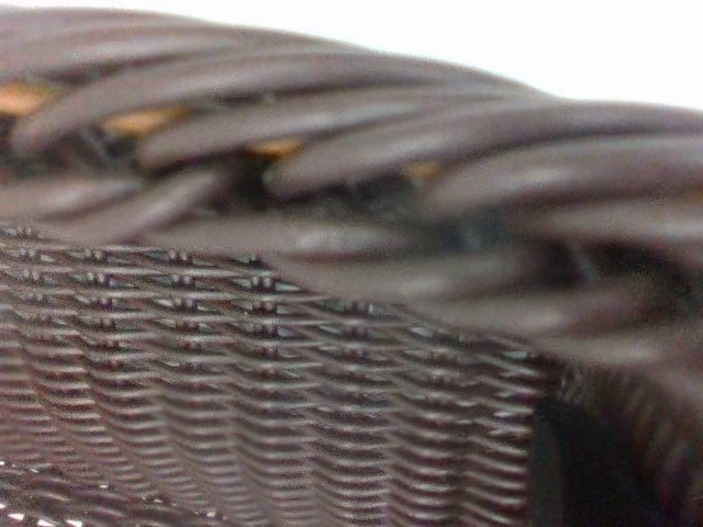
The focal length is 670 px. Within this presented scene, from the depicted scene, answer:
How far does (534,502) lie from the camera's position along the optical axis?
4.80 inches

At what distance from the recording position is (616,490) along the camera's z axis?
0.307ft

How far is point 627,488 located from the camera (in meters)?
0.096

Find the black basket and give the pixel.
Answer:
(330, 363)

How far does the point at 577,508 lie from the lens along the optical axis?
0.301 ft

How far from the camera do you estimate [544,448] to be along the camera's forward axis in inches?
4.56
